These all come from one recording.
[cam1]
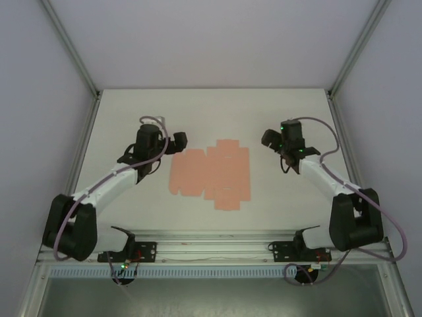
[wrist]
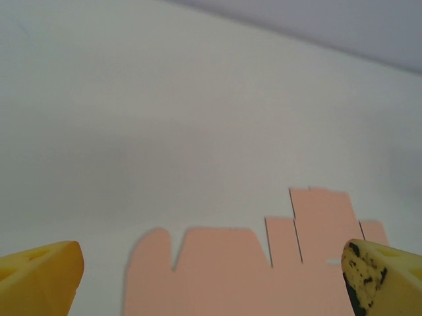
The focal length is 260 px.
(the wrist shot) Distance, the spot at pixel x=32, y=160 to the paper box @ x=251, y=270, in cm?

22.5 cm

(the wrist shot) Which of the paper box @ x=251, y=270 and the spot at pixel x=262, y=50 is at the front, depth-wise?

the paper box @ x=251, y=270

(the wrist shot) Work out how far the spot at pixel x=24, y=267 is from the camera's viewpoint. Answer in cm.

7.0 cm

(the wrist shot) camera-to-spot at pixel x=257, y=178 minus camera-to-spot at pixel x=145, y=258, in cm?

8.1 cm

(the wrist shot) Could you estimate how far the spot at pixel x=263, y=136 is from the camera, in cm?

33.7 cm

